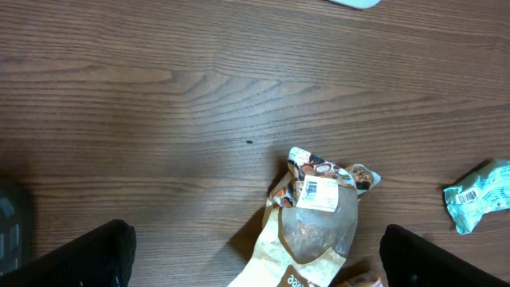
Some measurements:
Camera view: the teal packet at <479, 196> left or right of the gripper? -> right
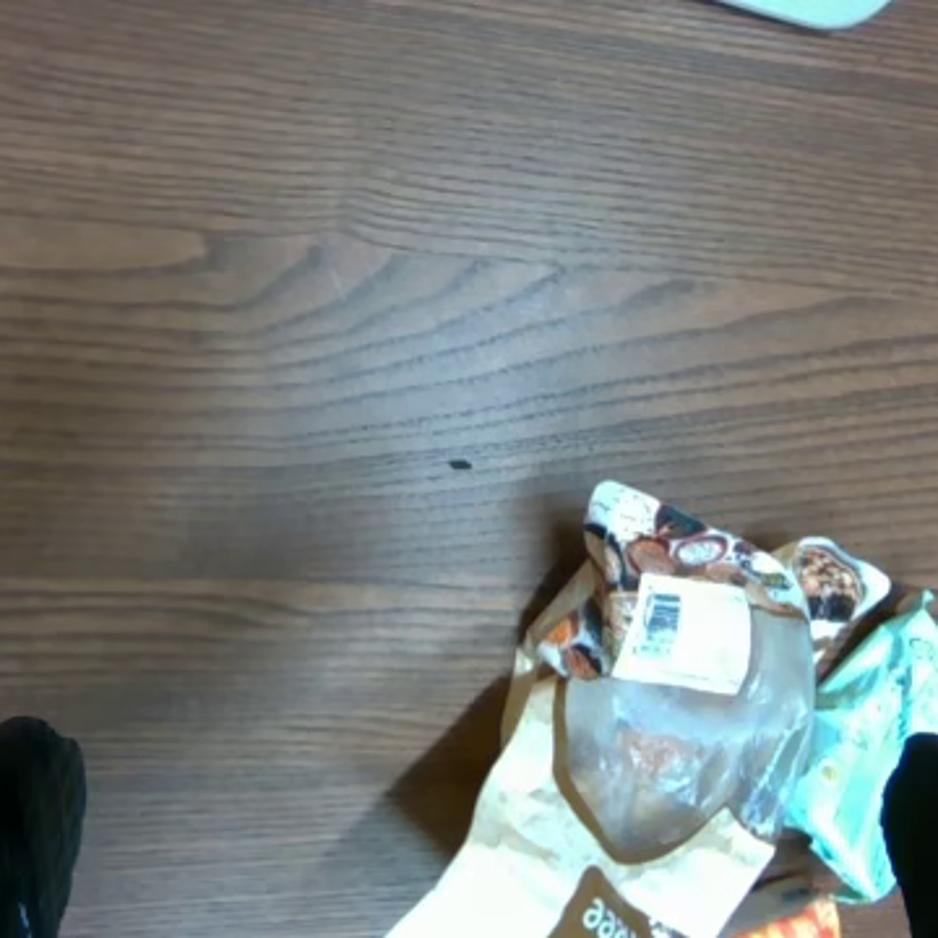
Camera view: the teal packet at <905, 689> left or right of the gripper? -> right
